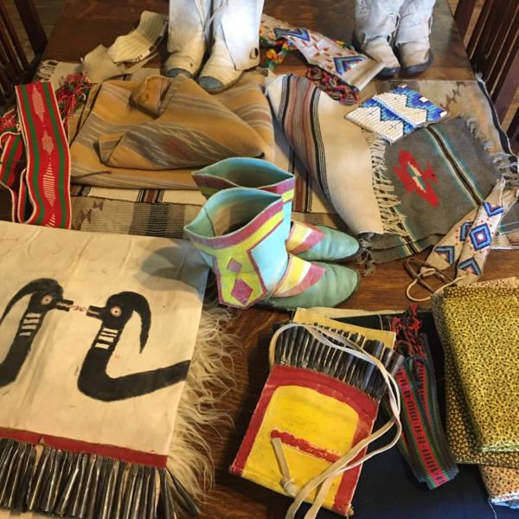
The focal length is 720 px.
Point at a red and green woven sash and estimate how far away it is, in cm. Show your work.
Pixel: (420, 406)
Opposite edges: (406, 312), (434, 487)
Size in pixels = sqrt((434 - 406)^2 + (487 - 312)^2) = 177 px
Real size: about 30.6 cm
Depth = focal length * real size / size in pixels = 720 * 30.6 / 177 = 124.5 cm
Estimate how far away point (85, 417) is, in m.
1.224
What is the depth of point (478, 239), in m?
1.464
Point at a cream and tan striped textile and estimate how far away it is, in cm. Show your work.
Pixel: (168, 131)
Opposite edges: (71, 147), (270, 114)
Size in pixels = sqrt((270 - 71)^2 + (147 - 114)^2) = 202 px
Real size: about 44.1 cm
Depth = focal length * real size / size in pixels = 720 * 44.1 / 202 = 157.2 cm
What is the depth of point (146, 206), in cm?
155.4
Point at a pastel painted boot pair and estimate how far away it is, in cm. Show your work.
Pixel: (267, 241)
Opposite edges: (195, 174), (336, 304)
Size in pixels = sqrt((336 - 195)^2 + (304 - 174)^2) = 192 px
Real size: about 35.5 cm
Depth = focal length * real size / size in pixels = 720 * 35.5 / 192 = 133.1 cm
